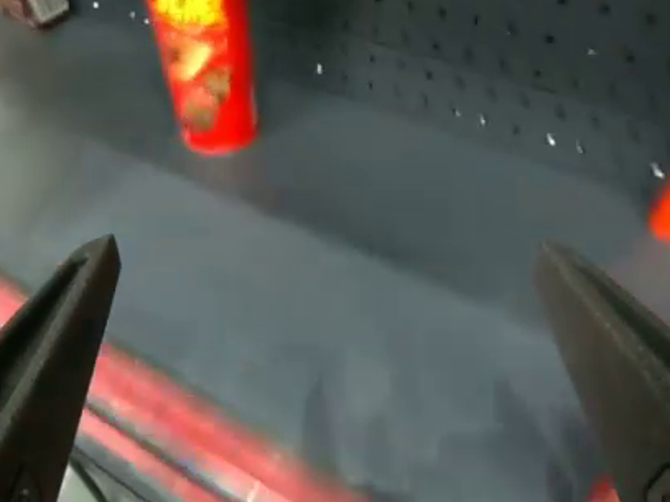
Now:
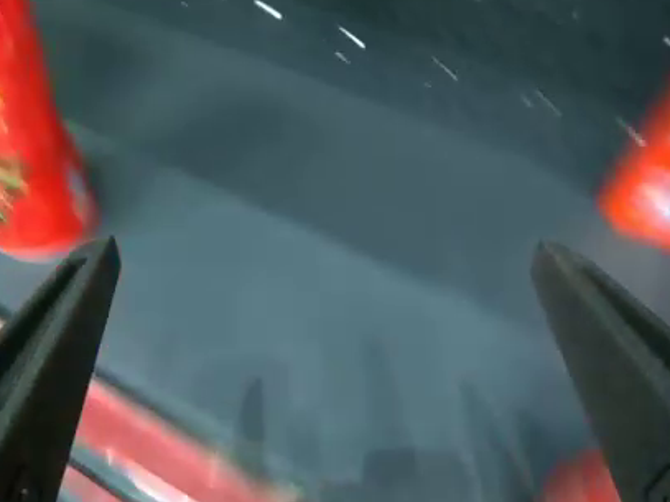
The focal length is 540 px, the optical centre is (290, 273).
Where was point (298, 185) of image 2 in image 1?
[348, 201]
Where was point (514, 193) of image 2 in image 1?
[554, 202]
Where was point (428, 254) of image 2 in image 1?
[470, 266]
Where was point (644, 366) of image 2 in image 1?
on the gripper
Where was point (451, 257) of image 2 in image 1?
[492, 269]
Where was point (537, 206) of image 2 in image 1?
[576, 215]
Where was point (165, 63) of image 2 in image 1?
hidden
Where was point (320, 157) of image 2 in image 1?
[367, 172]
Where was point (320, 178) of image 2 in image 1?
[368, 193]
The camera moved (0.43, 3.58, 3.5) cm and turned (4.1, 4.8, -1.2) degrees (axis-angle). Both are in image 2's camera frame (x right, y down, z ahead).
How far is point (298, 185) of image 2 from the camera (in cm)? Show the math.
In image 1: (348, 201)
Lens distortion: small
Corrected for the turn = (348, 201) rotated by (-4.1, -4.8, 1.2) degrees = (303, 241)
Shift in y = 241 - 185 = 56 px
Pixels from centre = 241 - 273 = -32 px
Depth = (focal length * move down - pixels from centre * move ahead) / shift = (540 * 3.58 - (-32) * 3.5) / 56 = (1933.2 - (-112)) / 56 = 2045.2 / 56 = 36.5 cm
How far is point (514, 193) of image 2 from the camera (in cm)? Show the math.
In image 1: (554, 202)
Lens distortion: small
Corrected for the turn = (554, 202) rotated by (-4.1, -4.8, 1.2) degrees = (500, 248)
Shift in y = 248 - 193 = 55 px
Pixels from centre = 248 - 273 = -25 px
Depth = (focal length * move down - pixels from centre * move ahead) / shift = (540 * 3.58 - (-25) * 3.5) / 55 = (1933.2 - (-87.5)) / 55 = 2020.7 / 55 = 36.7 cm
